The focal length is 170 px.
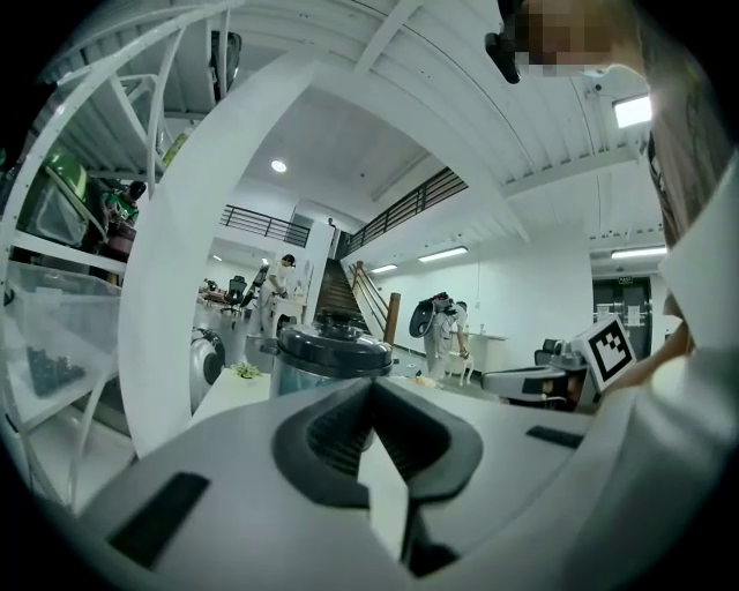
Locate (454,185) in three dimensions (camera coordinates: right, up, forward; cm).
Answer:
(146.7, 188.8, 254.0)

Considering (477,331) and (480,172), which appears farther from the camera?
(477,331)

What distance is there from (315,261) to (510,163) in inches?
118.07

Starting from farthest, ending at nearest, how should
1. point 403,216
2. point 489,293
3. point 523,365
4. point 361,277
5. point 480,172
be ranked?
1. point 361,277
2. point 403,216
3. point 489,293
4. point 523,365
5. point 480,172

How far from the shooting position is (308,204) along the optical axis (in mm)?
6683

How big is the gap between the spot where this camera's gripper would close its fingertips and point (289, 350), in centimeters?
21.8

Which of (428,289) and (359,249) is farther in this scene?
(359,249)

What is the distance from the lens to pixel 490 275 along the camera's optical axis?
2873 mm

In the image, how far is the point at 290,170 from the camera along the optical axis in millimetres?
5112

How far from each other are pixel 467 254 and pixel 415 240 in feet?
3.857

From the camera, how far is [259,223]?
5.397m

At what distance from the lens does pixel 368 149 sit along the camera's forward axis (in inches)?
167.25

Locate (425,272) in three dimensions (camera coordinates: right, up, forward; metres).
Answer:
(1.460, 0.550, 4.391)

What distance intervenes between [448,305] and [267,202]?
698.8 cm

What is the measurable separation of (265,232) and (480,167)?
256.95 inches

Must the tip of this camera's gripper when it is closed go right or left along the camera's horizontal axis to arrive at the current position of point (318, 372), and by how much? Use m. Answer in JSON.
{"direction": "left", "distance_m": 0.087}

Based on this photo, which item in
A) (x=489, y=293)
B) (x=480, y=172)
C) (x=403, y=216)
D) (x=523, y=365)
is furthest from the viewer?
(x=403, y=216)

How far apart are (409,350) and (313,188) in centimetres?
658.1

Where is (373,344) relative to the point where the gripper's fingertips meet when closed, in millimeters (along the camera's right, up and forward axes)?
(0, -47, 225)

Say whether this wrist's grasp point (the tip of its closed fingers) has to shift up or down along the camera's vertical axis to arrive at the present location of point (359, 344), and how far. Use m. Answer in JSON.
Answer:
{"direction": "down", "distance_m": 0.039}

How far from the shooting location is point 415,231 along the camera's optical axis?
325.7 cm

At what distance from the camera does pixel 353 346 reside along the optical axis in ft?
0.953

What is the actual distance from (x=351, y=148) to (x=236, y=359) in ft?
19.156

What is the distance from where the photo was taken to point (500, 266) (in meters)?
2.714

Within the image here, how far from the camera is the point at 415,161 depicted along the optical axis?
4050mm

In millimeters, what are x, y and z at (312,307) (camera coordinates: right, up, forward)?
(-863, -207, 2532)
